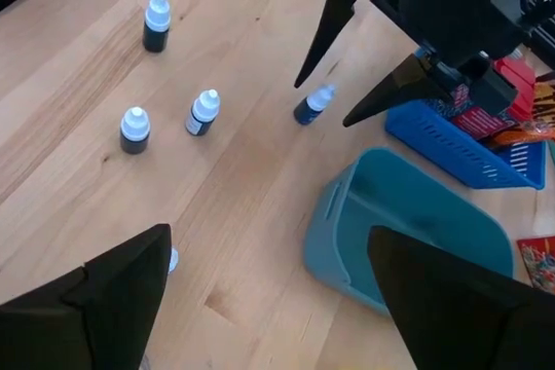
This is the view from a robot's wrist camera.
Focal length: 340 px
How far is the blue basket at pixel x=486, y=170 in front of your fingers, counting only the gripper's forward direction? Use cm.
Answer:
19.8 cm.
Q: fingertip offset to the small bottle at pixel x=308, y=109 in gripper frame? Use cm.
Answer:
Right: 4.6 cm, then up: 1.5 cm, then forward: 19.0 cm.
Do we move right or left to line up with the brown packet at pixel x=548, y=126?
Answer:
Right.
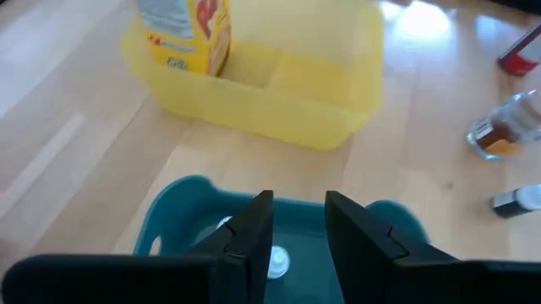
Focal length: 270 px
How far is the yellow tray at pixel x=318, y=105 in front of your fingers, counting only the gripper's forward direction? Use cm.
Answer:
8.2 cm.
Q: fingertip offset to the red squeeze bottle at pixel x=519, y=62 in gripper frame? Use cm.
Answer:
Right: 26.0 cm, then up: 5.0 cm, then forward: 21.9 cm.
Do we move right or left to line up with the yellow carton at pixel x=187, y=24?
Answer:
Left.
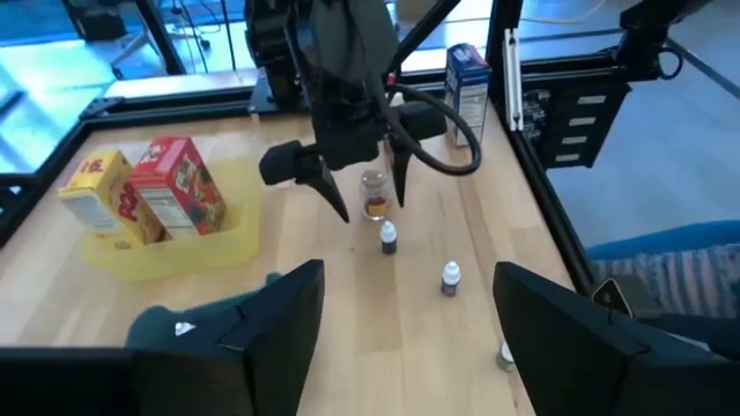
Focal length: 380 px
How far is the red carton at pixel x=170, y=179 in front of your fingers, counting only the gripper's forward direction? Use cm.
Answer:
28.1 cm.
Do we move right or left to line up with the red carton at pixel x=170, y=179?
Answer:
Left.
